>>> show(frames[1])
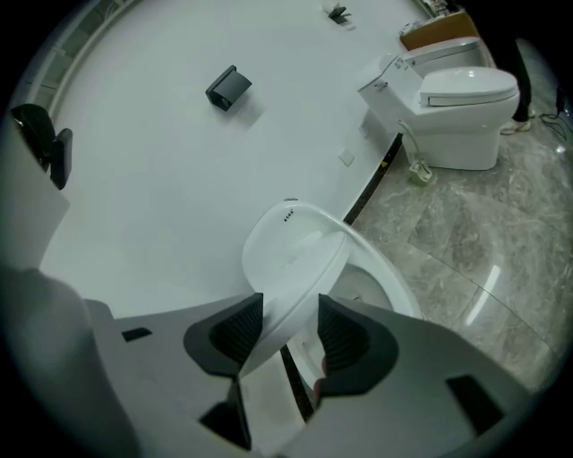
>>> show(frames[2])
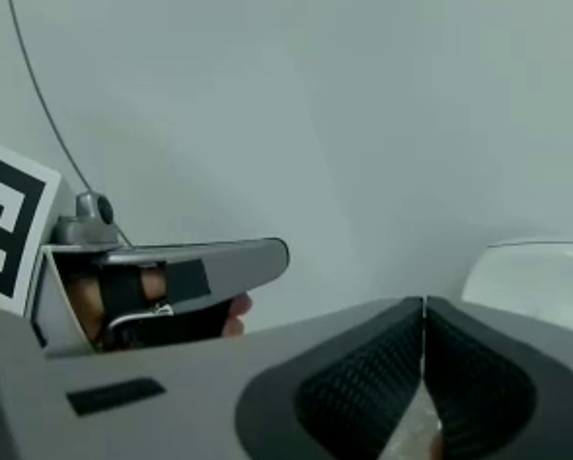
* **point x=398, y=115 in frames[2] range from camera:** 32 inches
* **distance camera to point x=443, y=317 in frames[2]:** 3 inches
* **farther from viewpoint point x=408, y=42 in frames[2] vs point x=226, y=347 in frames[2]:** point x=408, y=42 in frames[2]
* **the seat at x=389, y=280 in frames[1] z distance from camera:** 9 inches
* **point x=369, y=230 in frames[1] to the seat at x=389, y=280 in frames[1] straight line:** 24 inches
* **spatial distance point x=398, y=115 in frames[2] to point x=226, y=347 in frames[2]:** 35 inches
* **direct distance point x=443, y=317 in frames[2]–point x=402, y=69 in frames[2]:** 34 inches
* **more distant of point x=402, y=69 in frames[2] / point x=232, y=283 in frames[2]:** point x=402, y=69 in frames[2]
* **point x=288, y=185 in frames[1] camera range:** 28 inches
